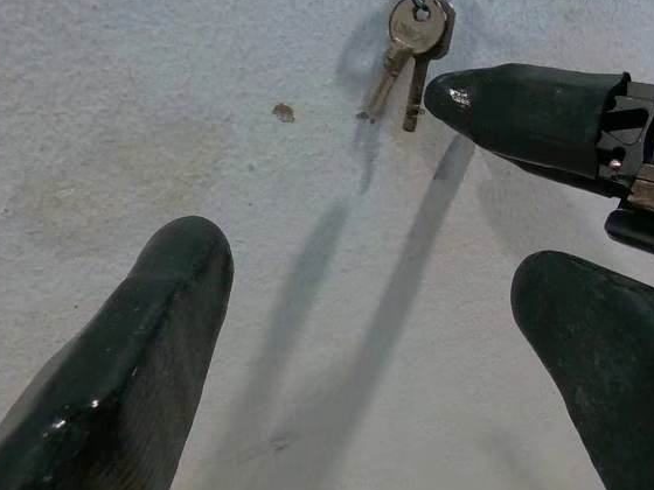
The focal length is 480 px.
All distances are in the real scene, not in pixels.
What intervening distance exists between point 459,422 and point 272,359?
147mm

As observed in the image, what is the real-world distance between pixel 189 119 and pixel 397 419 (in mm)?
209

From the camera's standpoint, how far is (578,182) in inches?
5.91

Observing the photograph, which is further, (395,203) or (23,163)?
(395,203)

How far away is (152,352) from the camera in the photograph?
0.211 feet

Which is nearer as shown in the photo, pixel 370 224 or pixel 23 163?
pixel 23 163

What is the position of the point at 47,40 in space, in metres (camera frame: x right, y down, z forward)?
(-0.079, -0.058, 0.135)

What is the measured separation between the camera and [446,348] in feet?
0.87

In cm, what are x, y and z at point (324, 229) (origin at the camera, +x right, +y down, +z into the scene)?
(-0.1, -0.7, 19.9)

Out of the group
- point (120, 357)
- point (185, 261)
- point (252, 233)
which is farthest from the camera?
point (252, 233)

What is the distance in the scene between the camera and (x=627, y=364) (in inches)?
2.65

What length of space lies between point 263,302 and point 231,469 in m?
0.10

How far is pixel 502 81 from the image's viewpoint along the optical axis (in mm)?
154

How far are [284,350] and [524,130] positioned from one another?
143mm

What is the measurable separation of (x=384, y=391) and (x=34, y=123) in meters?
0.21

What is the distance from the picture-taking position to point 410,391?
0.892ft

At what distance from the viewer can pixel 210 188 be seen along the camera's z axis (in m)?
0.17

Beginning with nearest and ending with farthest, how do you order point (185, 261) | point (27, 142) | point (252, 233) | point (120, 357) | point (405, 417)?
point (120, 357), point (185, 261), point (27, 142), point (252, 233), point (405, 417)

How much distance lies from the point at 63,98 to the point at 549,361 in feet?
0.49

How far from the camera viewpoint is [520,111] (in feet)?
0.49

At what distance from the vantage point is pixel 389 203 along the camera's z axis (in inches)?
8.01

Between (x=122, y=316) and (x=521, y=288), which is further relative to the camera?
(x=521, y=288)

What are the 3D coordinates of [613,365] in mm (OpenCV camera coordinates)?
(44, 18, 70)
